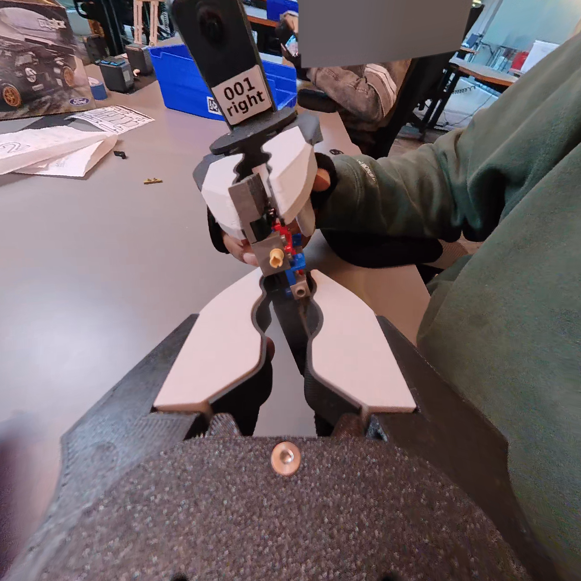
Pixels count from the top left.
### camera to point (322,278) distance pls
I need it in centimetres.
11.6 cm.

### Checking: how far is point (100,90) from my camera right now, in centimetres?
54.6 cm.

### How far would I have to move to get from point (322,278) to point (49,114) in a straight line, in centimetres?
64.2 cm.

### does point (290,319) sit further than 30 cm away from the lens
No.

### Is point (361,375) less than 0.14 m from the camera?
Yes.

